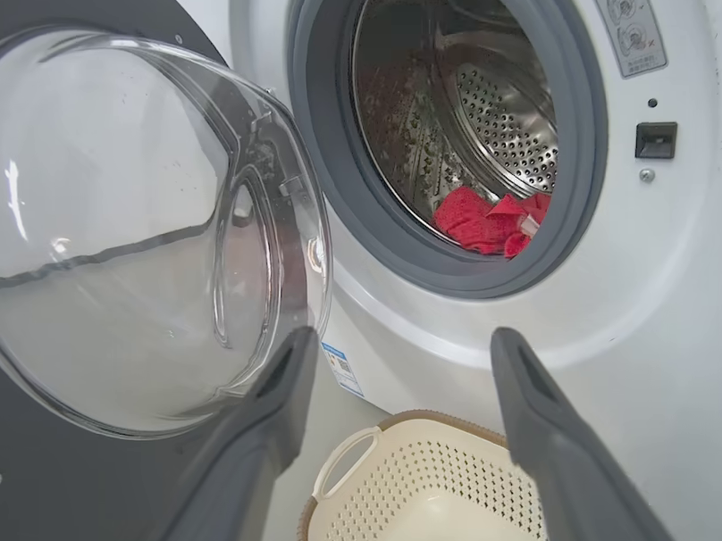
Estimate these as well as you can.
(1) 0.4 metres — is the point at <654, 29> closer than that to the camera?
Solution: Yes
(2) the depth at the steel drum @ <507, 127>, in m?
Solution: Its depth is about 0.623 metres.
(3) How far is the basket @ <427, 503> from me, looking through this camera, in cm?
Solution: Approximately 54.8 centimetres.
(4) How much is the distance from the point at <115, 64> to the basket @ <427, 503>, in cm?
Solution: About 55.4 centimetres.
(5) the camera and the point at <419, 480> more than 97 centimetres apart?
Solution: No
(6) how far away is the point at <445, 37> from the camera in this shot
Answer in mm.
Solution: Around 604 millimetres.
